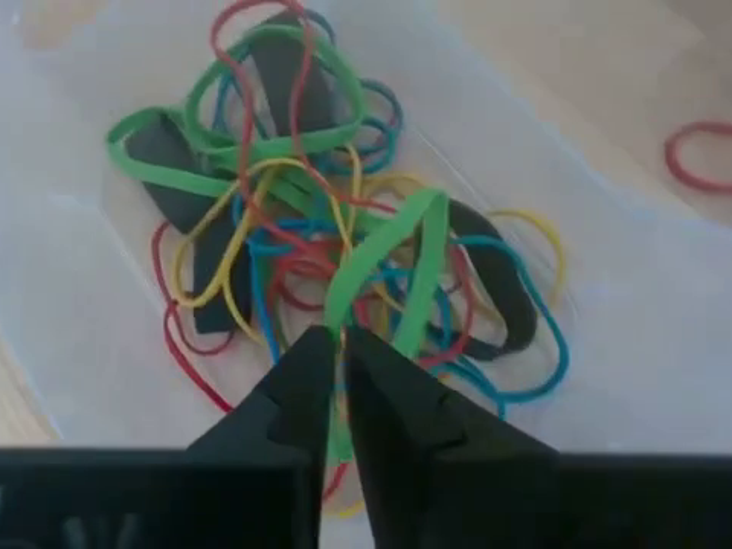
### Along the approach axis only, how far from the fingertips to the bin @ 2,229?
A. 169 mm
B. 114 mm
B.

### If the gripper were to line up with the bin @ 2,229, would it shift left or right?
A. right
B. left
B.

